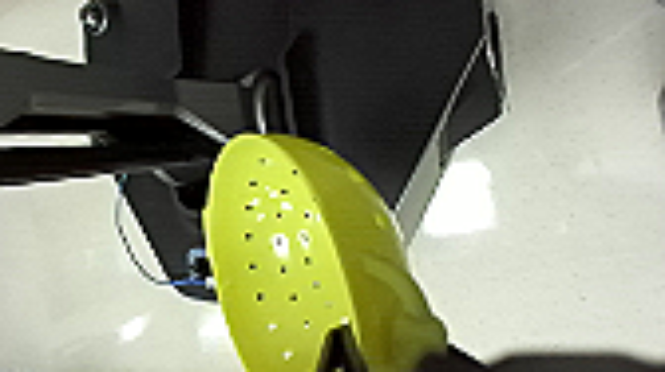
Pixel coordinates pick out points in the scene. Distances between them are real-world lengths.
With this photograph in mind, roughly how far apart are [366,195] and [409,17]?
1.015ft

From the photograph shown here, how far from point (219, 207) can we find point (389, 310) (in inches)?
4.76

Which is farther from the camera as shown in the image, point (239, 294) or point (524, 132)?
point (524, 132)

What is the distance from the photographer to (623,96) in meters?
0.588

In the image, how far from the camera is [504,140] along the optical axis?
0.657 meters

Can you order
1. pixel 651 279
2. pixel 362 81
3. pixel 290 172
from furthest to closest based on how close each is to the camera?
pixel 651 279 → pixel 362 81 → pixel 290 172

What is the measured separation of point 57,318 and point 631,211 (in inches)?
65.89

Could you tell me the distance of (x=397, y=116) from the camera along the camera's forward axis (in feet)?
1.319

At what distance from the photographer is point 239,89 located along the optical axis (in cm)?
37.2

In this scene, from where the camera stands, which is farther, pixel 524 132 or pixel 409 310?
pixel 524 132

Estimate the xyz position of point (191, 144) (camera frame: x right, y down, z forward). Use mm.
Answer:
(-133, -40, 340)

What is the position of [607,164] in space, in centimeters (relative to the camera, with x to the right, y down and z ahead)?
(47.1, -3.7, 61.0)

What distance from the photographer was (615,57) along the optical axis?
583mm

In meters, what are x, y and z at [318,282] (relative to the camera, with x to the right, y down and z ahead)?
(-0.007, 0.055, 0.201)

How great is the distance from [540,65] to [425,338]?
64.4 cm

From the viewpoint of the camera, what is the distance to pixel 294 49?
0.447 m

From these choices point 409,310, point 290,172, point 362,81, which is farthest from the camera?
point 362,81

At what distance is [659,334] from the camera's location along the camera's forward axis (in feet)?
2.015

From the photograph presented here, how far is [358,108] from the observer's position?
41.8 cm

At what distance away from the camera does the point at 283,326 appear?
20.3 cm

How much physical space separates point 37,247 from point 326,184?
1505 mm

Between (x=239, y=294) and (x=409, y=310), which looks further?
(x=239, y=294)

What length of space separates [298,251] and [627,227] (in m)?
0.665
